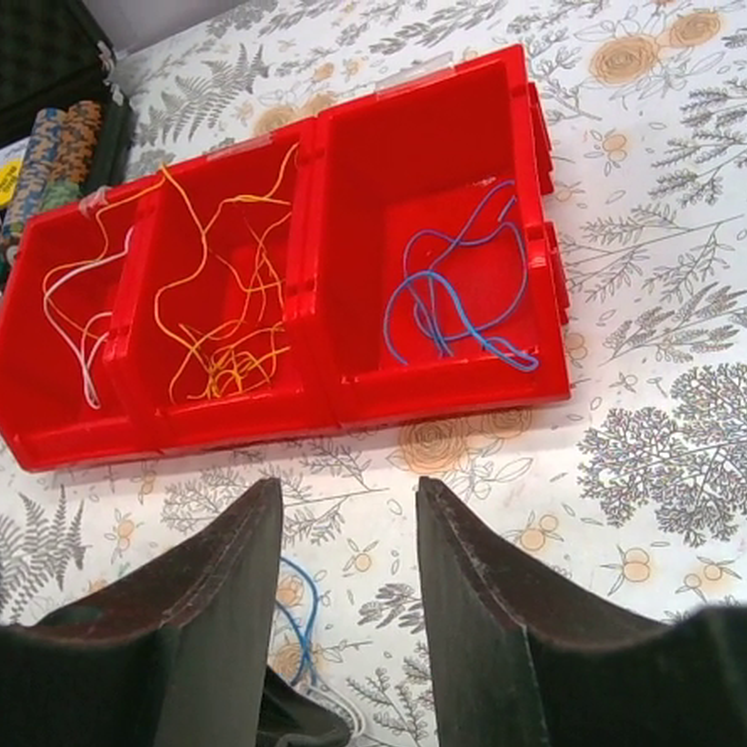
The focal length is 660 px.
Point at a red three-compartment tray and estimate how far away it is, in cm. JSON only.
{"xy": [399, 160], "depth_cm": 39.9}
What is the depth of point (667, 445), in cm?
30.6
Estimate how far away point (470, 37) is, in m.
0.469
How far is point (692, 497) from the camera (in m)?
0.292
